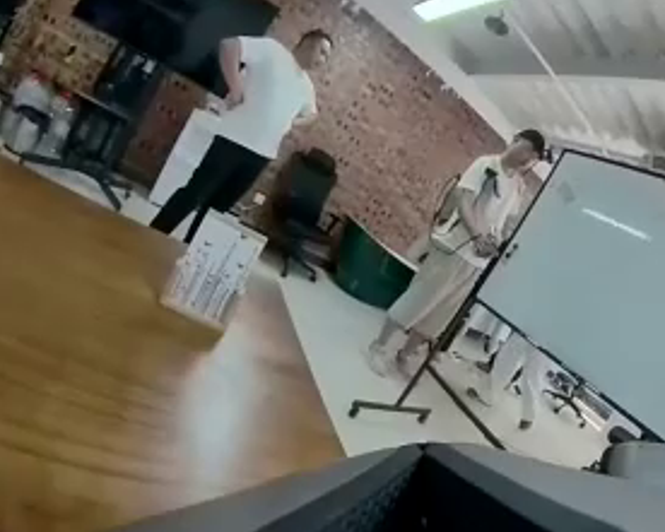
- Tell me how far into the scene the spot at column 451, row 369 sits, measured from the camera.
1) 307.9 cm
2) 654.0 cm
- 1)
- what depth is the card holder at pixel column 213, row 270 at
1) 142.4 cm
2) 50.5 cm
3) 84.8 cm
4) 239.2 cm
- 2)
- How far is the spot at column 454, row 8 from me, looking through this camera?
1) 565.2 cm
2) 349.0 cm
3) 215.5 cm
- 3)
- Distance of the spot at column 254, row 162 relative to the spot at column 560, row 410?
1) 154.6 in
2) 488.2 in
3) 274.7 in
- 1)
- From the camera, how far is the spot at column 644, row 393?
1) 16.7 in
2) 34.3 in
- 2)
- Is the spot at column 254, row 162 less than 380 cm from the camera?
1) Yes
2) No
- 1)
